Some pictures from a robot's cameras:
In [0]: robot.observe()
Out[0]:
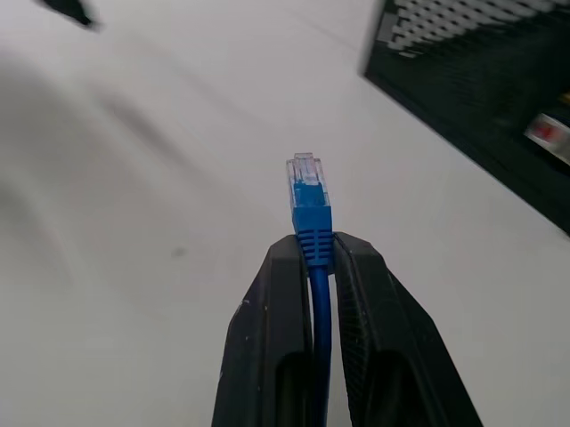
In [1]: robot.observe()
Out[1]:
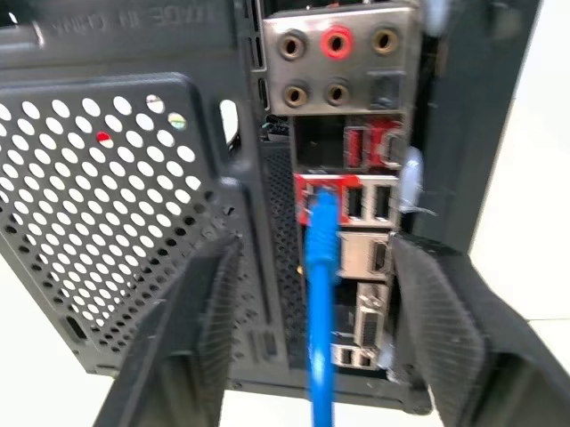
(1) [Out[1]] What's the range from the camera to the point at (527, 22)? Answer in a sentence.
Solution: The camera is 8.2 centimetres from the point at (527, 22).
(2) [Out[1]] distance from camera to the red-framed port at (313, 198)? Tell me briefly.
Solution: Somewhere near 11.9 centimetres.
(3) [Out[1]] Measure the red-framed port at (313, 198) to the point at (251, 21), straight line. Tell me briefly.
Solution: Around 5.6 centimetres.
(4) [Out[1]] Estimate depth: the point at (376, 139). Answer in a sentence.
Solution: It's about 10.6 centimetres away.
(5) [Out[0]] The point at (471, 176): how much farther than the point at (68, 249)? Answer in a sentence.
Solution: It's 5.1 centimetres farther away.
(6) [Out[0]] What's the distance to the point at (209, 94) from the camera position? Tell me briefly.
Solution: Looks like 23.5 centimetres.
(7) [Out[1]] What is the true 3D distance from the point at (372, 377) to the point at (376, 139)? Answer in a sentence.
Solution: The distance is about 11.4 centimetres.
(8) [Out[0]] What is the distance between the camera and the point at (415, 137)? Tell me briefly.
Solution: Looks like 23.0 centimetres.
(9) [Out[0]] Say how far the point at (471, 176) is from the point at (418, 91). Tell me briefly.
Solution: Straight line: 6.5 centimetres.
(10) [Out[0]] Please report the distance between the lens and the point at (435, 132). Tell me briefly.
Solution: Depth: 23.1 centimetres.
